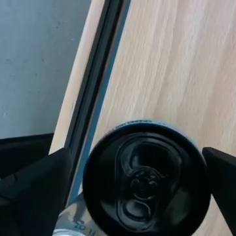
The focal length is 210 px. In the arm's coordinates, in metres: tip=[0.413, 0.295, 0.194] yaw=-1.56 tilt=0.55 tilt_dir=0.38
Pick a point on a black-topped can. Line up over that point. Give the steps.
Black-topped can: at (147, 177)
Where the gripper would land: (136, 156)
Gap right in the image ≈ 0.006 m
Gap up in the image ≈ -0.009 m
Image right, in the arm's axes = (cos(yaw), sin(yaw)) = (cos(-1.56), sin(-1.56)) = (0.011, -1.000)
Image up, in the arm's axes = (-sin(yaw), cos(yaw)) = (1.000, 0.011)
Move = gap right × image right + gap up × image up = 0.006 × (0.011, -1.000) + (-0.009) × (1.000, 0.011) = (-0.009, -0.006) m
Goal = tip + move = (0.413, 0.295) + (-0.009, -0.006) = (0.404, 0.289) m
Length of the move = √((-0.009)² + (-0.006)²) = 0.011 m
Lined up to begin with (within 0.02 m)? 0.011 < 0.02, so yes
